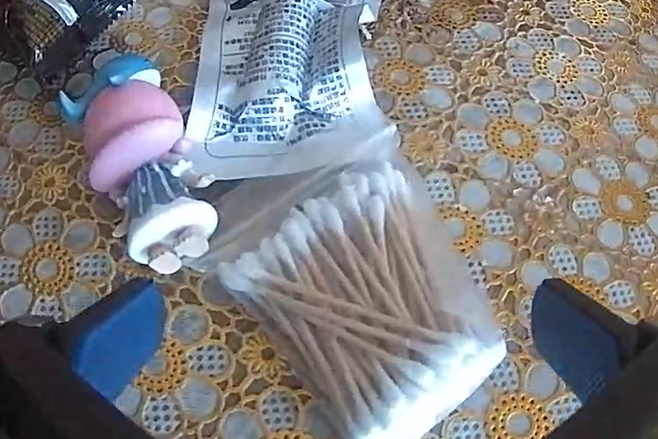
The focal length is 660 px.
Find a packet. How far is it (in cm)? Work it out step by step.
Position in the image: (284, 98)
Opposite edges: (198, 70), (373, 94)
Size in the image = √((373 − 198)² + (94 − 70)²) = 177 px
True size ≈ 6.4 cm
Distance = focal length × true size / size in the image = 660 × 6.4 / 177 = 23.9 cm
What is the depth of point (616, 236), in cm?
21.7
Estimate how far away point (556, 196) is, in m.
0.23
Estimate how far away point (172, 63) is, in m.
0.25
